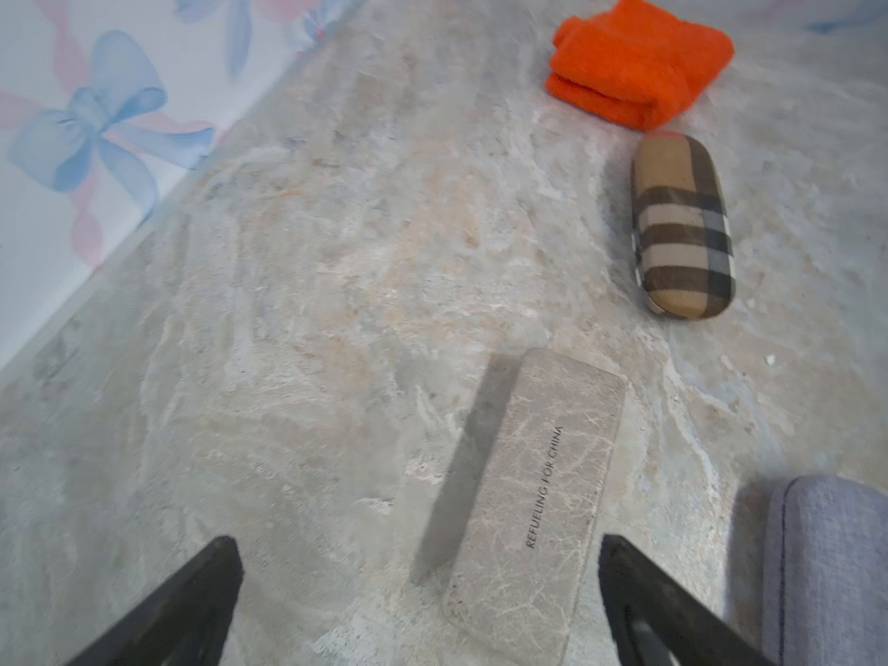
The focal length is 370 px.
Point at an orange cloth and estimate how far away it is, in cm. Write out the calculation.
Pixel: (634, 63)
Endpoints: (557, 32), (702, 91)
Size in the image = √((702 - 557)² + (91 - 32)²) = 157 px
True size ≈ 14.9 cm
Distance = focal length × true size / size in the image = 370 × 14.9 / 157 = 35.1 cm
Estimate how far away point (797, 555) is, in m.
0.197
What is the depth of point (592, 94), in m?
0.369
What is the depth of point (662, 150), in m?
0.303
